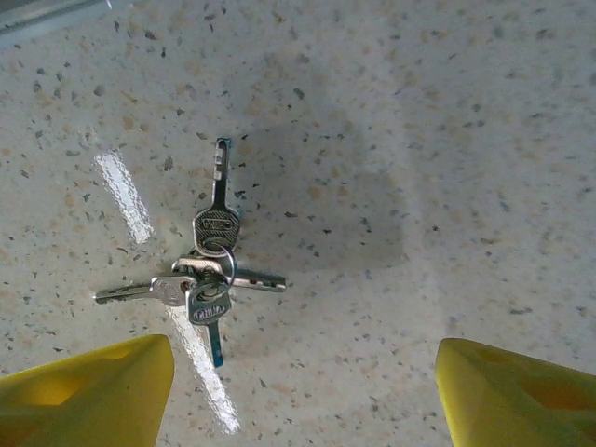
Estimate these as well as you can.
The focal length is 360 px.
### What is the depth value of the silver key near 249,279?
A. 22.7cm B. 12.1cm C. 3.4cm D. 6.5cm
B

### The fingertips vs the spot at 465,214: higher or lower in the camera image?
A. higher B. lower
B

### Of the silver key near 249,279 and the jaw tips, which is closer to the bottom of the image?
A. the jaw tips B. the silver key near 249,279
A

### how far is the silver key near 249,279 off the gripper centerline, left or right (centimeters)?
Left 1.8cm.

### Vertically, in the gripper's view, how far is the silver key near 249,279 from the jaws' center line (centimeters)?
Up 0.1cm.

